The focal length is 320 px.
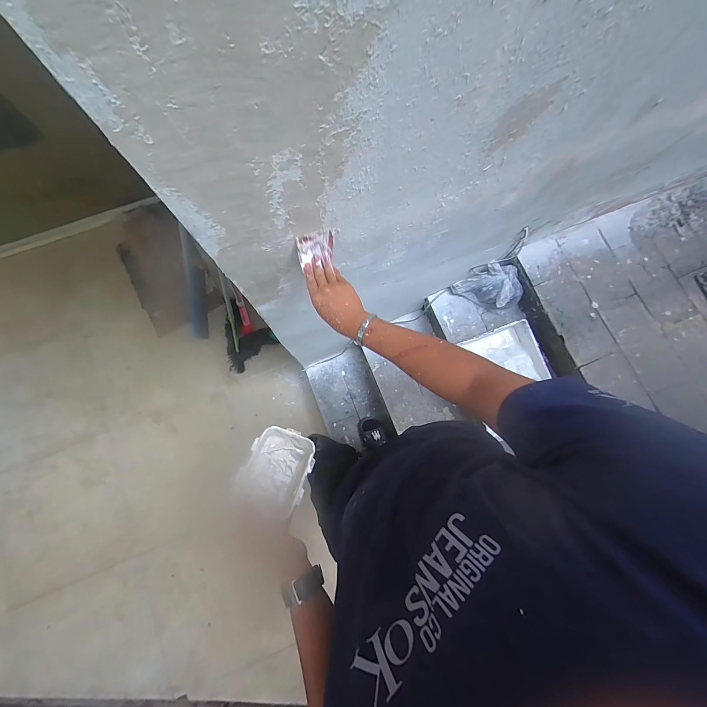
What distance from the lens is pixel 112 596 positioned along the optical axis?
4.911 feet

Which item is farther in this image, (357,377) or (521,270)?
(357,377)

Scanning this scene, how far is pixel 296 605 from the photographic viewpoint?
424 mm

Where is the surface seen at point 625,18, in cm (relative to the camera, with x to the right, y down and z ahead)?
(34.2, -42.2, 40.1)

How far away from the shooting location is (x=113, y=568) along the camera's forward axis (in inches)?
59.61

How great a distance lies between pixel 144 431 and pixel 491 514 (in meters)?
1.767

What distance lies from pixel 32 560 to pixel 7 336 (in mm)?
1133

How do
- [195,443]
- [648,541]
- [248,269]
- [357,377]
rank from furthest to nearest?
[195,443] > [357,377] > [248,269] > [648,541]

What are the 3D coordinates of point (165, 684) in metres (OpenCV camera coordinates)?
(-0.836, 1.475, 1.417)

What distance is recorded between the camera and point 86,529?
60.50 inches

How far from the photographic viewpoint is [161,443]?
158.4 cm

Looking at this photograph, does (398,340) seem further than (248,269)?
No

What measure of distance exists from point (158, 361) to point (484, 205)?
1636mm

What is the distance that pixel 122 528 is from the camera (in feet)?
5.037

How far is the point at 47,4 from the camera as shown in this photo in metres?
0.212

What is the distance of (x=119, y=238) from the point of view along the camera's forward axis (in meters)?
1.776

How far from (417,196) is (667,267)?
109.8 cm

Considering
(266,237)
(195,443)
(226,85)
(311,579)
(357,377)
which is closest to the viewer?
(226,85)

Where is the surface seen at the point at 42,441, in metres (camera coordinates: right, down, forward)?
(-1.549, 0.439, 1.582)

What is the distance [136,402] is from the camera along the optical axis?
159.4 cm

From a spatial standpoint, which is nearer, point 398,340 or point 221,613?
point 398,340

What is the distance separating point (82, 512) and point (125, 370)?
27.88 inches

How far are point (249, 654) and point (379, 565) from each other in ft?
5.738
